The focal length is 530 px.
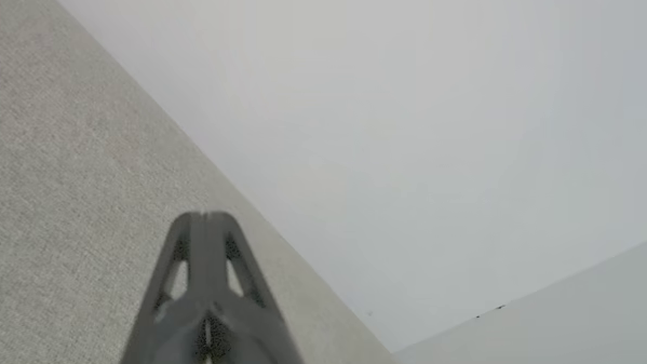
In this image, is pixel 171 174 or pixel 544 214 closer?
pixel 171 174

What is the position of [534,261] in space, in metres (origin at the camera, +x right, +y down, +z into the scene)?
(0.302, 0.116, 0.867)

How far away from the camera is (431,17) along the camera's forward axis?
24.23 inches

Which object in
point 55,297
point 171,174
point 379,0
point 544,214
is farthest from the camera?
point 544,214

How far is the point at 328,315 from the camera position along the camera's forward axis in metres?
0.471

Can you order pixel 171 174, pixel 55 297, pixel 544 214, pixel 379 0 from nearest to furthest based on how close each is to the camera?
pixel 55 297, pixel 171 174, pixel 379 0, pixel 544 214

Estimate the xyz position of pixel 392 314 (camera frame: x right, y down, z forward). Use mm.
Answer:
(104, 211, 900)

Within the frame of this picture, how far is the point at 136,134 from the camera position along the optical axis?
14.23 inches

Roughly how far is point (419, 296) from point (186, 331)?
84.0cm

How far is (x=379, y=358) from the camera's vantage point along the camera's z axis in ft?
1.708

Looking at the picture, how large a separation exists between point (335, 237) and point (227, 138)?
0.744 feet

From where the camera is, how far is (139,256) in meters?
0.284

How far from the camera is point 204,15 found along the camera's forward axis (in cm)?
57.3

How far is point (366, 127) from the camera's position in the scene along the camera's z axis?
689 millimetres

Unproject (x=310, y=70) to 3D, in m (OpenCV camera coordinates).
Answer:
(-0.017, -0.133, 0.633)

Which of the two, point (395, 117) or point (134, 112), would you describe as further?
point (395, 117)

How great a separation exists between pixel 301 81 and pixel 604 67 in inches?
13.63

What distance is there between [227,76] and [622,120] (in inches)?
19.28

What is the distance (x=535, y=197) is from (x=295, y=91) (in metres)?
0.370

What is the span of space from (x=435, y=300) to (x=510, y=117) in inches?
12.97

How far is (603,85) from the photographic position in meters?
0.691

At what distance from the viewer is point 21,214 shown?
0.223 m
